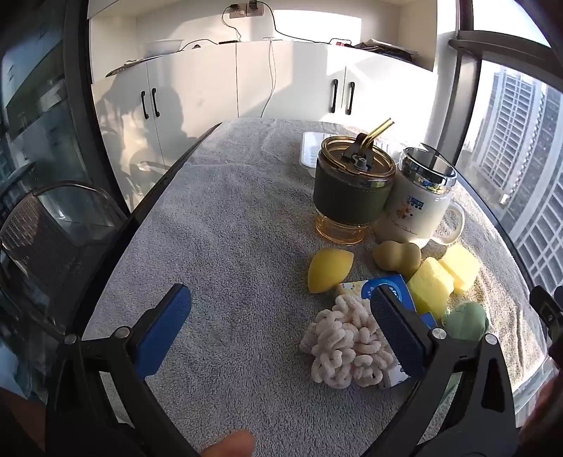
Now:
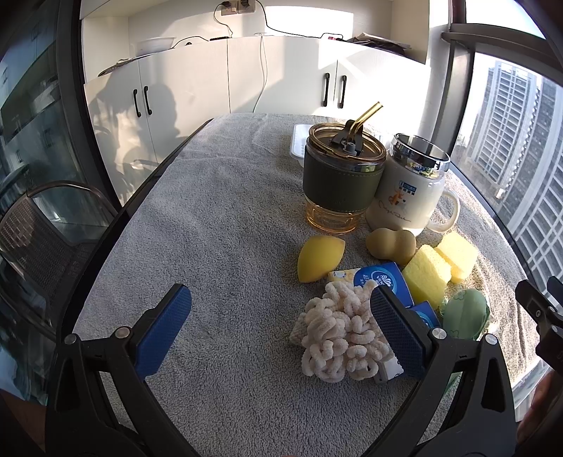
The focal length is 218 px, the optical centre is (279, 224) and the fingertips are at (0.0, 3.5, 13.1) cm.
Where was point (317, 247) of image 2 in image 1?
[327, 259]
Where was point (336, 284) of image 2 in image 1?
[346, 297]
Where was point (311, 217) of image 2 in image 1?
[320, 226]
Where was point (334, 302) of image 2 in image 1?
[344, 314]
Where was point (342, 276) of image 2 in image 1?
[350, 288]
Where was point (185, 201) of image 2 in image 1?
[195, 208]
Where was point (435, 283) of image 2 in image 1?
[438, 295]
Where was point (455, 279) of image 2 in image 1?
[457, 290]
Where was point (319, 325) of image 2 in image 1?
[330, 336]
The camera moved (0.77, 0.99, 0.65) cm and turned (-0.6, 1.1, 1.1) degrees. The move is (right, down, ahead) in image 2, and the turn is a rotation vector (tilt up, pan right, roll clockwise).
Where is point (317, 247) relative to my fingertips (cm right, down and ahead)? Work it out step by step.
Same point in image 1: (327, 259)
Lens distortion: small
With the camera's turn undone = (327, 259) rotated by (0.6, -1.1, -1.1) degrees = (323, 256)
Shift in y = 256 − 247 = 9 px, too small to triangulate
Estimated depth ≈ 19.8 cm
Right of the camera = (x − centre x) × depth ÷ focal length = (317 − 279) × 19.8 ÷ 218 = 3.5 cm
Down from the camera = (y − centre y) × depth ÷ focal length = (247 − 224) × 19.8 ÷ 218 = 2.1 cm
Offset = (right, down, depth) − fingertips = (3.5, 2.1, 19.8) − (0.0, 3.5, 13.1) = (3.5, -1.4, 6.7) cm
Between the fingers? no
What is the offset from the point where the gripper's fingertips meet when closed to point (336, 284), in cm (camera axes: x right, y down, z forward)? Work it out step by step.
Same point in image 1: (346, 297)
Lens distortion: small
With the camera's turn undone = (346, 297) rotated by (0.6, -1.1, -1.1) degrees = (343, 293)
Shift in y = 293 − 284 = 9 px, too small to triangulate
Estimated depth ≈ 14.8 cm
Right of the camera ≈ 4.1 cm
Down from the camera ≈ 4.3 cm
Offset = (right, down, depth) − fingertips = (4.1, 4.3, 14.8) − (0.0, 3.5, 13.1) = (4.1, 0.8, 1.7) cm
Between the fingers? maybe
